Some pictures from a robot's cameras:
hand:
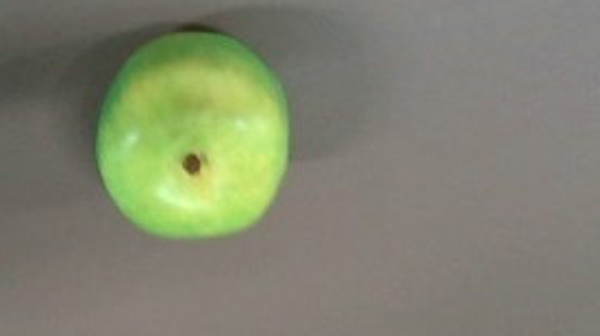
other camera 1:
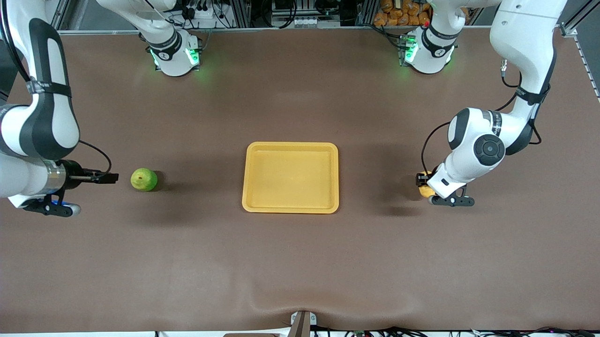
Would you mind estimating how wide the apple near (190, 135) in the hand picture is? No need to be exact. roughly 7 centimeters
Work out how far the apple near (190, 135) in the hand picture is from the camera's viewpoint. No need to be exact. I'd say 31 centimeters.
